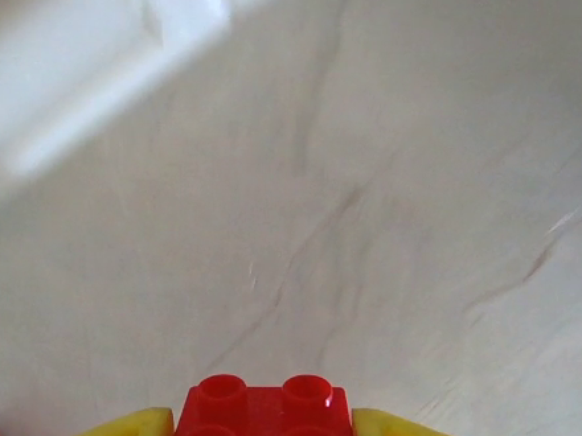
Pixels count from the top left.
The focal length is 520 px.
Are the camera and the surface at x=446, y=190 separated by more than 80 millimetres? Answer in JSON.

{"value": true}

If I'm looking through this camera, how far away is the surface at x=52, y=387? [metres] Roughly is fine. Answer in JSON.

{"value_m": 0.15}

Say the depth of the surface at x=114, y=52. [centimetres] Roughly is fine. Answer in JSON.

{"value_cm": 14}

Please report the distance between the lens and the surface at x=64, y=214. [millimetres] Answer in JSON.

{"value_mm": 147}

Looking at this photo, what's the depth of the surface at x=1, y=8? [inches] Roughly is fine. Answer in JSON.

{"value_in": 6}

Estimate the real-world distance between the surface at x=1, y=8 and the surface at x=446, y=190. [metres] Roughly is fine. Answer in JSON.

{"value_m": 0.13}

